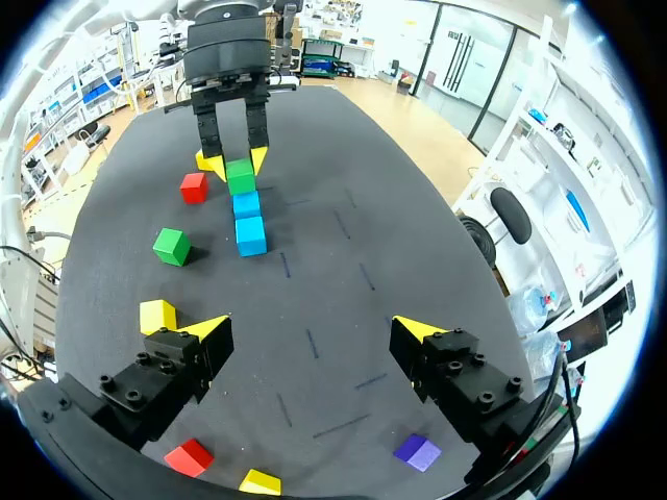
the depth at point (x=356, y=63)? Answer: About 310.8 centimeters from the camera.
Quick check: how far is point (x=452, y=153) from point (x=235, y=93)? Answer: About 264.6 centimeters.
State how much farther from the camera point (x=475, y=280) is than point (x=235, y=93). Answer: It's 9.3 centimeters deeper.
What depth would a depth sensor at the camera report for point (x=393, y=404)? Answer: About 16.4 centimeters.
Quick one: depth of point (x=485, y=332)? Answer: Somewhere near 21.3 centimeters.
